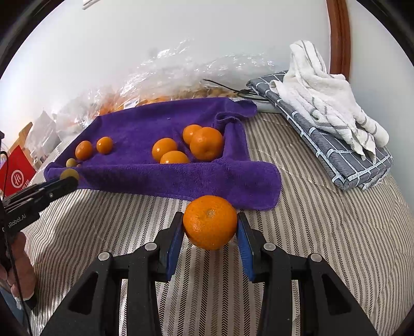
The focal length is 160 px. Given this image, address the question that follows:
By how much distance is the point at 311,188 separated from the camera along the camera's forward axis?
0.159 m

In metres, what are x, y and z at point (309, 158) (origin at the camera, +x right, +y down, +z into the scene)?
(0.143, -0.025, 0.198)

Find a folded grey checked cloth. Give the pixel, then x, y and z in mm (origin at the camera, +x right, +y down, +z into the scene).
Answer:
(336,150), at (168, -34, 161)

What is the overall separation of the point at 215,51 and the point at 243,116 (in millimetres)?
230

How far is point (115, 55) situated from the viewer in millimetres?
332

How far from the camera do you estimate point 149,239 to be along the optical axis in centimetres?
13.6

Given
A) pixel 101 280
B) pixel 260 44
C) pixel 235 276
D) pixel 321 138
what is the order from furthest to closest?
pixel 260 44 → pixel 321 138 → pixel 235 276 → pixel 101 280

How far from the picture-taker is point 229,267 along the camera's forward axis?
0.114m

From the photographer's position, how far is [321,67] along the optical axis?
0.566 feet

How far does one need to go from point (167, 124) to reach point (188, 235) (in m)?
0.240

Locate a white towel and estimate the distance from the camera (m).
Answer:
[324, 91], 0.177 m

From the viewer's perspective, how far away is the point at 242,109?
27.1 centimetres

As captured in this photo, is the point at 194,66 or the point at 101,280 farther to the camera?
the point at 194,66

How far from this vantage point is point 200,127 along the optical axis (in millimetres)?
211

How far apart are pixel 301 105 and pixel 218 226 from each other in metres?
0.227

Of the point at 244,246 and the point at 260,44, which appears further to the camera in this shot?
the point at 260,44

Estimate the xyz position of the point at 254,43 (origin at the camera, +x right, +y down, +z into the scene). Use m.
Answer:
(0.114, -0.344, 0.298)

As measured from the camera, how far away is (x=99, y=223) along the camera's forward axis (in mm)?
149

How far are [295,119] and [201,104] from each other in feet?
0.586
